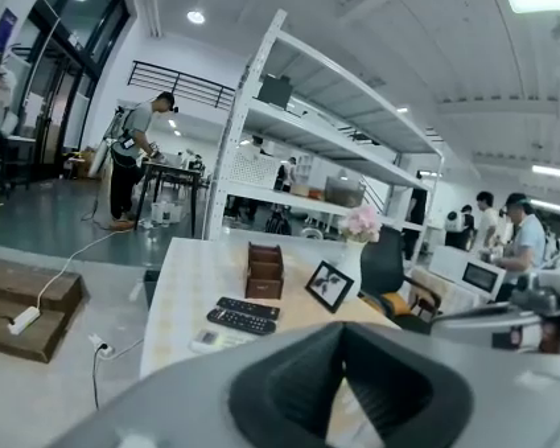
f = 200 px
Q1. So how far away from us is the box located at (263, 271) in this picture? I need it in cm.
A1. 59.2 centimetres

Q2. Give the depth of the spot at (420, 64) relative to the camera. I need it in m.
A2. 1.546 metres

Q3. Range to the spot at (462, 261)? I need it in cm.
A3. 113.4 centimetres

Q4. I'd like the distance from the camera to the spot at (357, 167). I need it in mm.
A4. 1710 millimetres

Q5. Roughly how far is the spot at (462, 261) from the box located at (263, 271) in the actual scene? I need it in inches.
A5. 62.0 inches

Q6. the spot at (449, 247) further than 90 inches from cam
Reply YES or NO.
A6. NO

